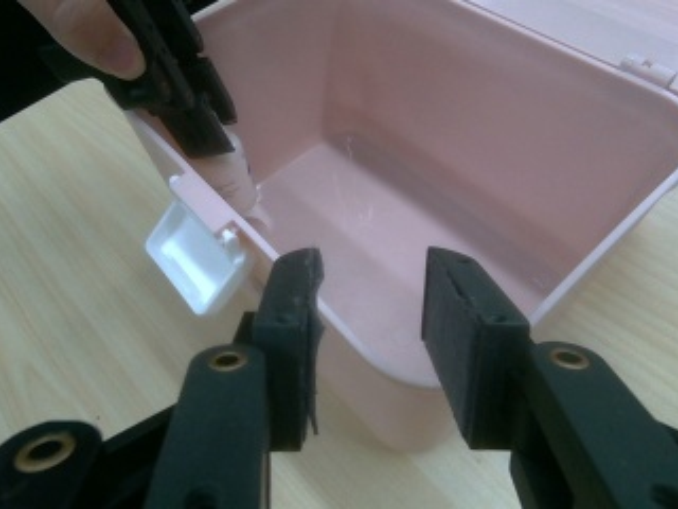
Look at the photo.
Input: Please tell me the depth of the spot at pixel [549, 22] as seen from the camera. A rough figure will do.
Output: about 27 cm
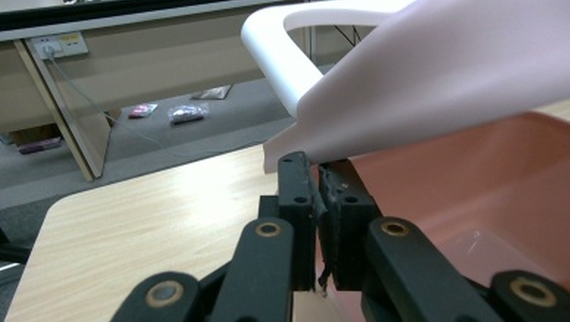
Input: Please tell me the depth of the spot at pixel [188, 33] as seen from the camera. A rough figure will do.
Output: about 139 cm
